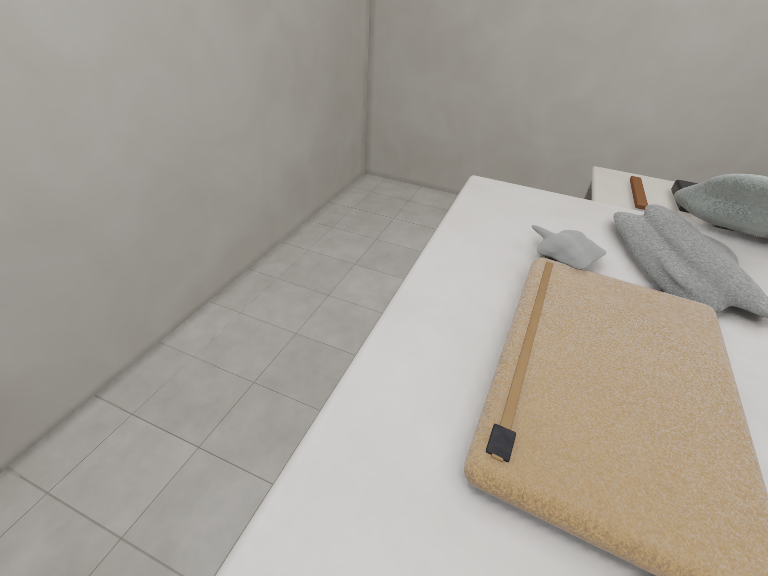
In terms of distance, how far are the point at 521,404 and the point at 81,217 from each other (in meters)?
1.469

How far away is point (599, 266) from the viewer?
119.7cm

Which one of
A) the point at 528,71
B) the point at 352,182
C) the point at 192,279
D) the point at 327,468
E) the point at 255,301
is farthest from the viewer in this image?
the point at 352,182

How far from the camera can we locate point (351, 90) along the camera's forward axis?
9.105ft

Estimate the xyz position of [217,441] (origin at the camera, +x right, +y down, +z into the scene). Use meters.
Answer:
(-0.612, 0.564, 1.442)

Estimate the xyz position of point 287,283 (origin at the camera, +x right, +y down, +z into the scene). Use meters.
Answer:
(-0.536, -0.025, 2.177)

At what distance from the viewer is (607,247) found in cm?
128.8

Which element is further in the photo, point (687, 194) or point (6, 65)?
point (687, 194)

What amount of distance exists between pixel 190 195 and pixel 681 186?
2.247 m

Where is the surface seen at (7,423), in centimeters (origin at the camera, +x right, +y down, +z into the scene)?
(-123.4, 44.4, 128.6)

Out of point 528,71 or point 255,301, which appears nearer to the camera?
point 255,301

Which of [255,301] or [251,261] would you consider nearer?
[255,301]

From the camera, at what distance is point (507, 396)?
73.6 cm

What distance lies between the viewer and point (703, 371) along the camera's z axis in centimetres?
81.5

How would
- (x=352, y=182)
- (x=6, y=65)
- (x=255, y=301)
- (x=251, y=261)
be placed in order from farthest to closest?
(x=352, y=182) → (x=251, y=261) → (x=255, y=301) → (x=6, y=65)

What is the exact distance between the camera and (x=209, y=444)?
1431 mm

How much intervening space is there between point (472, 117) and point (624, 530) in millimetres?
2762

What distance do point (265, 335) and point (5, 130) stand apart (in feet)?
3.715

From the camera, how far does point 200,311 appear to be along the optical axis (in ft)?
6.443

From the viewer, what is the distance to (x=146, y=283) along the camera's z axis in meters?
1.634

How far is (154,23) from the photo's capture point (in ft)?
4.438

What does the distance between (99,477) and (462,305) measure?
133.7 centimetres

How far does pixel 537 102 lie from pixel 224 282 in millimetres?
2285
